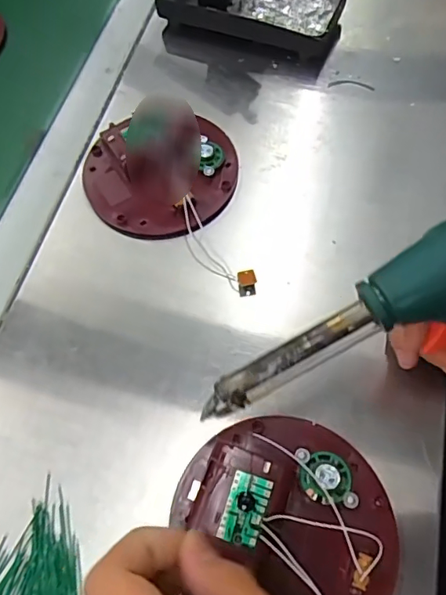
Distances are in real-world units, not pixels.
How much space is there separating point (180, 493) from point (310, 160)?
0.873 feet

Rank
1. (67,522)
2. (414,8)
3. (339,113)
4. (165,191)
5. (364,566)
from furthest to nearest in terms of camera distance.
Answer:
(414,8) → (339,113) → (165,191) → (67,522) → (364,566)

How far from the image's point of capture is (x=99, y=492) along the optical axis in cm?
29.8

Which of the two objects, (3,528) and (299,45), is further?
(299,45)

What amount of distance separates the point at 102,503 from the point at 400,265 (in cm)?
21.3

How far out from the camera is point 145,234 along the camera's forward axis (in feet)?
1.222

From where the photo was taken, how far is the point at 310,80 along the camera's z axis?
0.449 m

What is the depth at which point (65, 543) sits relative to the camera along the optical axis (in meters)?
0.286

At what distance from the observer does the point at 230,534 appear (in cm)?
26.6

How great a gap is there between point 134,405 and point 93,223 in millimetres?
145

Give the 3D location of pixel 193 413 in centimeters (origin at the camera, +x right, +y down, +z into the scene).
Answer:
(-1.9, 7.2, 31.2)

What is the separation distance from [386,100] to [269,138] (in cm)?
10.6

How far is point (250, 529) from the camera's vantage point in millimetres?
266

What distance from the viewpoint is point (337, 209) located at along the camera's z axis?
38.2 cm

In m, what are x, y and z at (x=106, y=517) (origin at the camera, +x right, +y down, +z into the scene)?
(-0.067, 0.126, 0.290)

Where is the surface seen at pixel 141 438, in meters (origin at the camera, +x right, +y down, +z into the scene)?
(-0.050, 0.087, 0.310)

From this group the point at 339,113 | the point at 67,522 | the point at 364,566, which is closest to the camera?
the point at 364,566

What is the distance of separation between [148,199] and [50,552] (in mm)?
244

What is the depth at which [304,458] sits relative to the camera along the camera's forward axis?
0.291 meters

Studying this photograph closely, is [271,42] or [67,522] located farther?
[271,42]

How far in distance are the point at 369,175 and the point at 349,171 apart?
0.050 feet

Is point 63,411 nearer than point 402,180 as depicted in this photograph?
Yes

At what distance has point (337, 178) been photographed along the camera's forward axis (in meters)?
0.393
